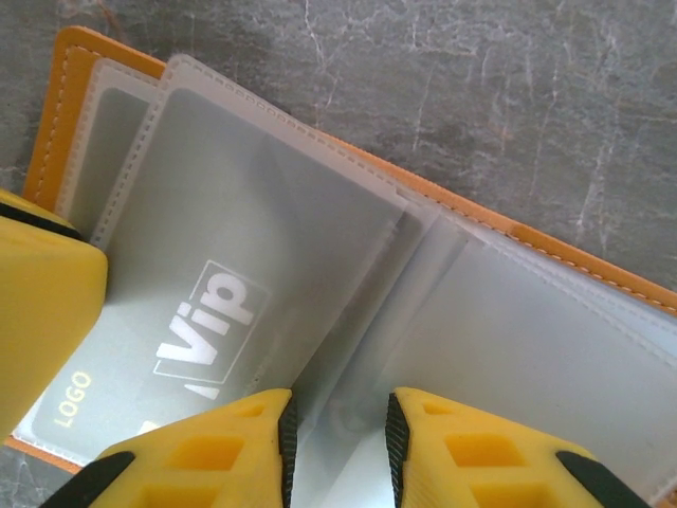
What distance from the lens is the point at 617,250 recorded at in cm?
8.5

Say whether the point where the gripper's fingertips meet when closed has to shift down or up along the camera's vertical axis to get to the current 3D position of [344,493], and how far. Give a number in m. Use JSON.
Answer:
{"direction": "down", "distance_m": 0.021}

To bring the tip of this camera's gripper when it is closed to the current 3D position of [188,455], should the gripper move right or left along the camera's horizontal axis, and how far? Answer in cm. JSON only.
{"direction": "left", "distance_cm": 2.6}

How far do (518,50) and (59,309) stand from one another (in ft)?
0.312

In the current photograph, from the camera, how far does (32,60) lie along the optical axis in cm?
9.5

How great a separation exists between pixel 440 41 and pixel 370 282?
5.0cm

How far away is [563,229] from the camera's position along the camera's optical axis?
86 mm

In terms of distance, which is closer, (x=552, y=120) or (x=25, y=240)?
(x=25, y=240)

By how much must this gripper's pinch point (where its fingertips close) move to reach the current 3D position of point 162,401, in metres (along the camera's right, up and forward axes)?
(-0.042, 0.001, 0.000)

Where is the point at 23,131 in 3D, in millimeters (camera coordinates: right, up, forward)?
(-76, 28, 98)

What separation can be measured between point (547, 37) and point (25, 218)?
0.108m

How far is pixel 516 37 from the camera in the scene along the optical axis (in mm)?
81

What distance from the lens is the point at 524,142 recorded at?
0.084m

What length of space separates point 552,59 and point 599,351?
0.058 m

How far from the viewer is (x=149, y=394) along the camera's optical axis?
0.094m

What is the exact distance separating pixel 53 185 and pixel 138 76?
3.1 centimetres

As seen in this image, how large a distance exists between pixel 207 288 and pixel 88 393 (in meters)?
0.039

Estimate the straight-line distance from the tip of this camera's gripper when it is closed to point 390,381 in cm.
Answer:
1.3

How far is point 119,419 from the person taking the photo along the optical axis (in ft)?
0.308

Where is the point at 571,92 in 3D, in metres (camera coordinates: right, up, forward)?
(0.045, 0.031, 0.081)

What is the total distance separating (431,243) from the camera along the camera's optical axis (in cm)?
8.0

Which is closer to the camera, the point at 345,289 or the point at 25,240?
the point at 25,240

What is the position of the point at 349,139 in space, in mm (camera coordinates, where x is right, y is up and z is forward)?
(1, 24, 88)

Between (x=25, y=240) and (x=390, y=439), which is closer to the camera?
(x=25, y=240)

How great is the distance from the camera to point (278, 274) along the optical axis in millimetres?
86
